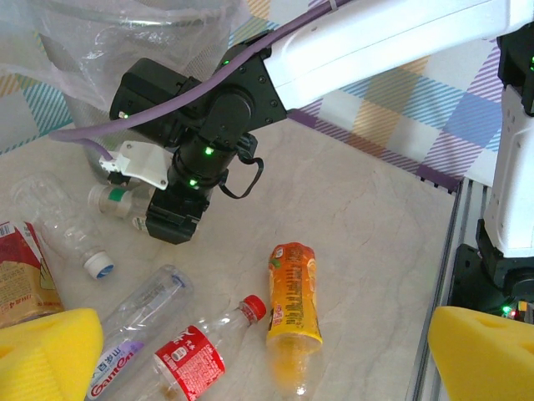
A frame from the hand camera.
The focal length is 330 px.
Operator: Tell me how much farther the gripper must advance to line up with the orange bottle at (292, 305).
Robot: approximately 21.4 centimeters
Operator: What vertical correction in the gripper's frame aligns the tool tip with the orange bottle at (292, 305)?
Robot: down 19.6 centimeters
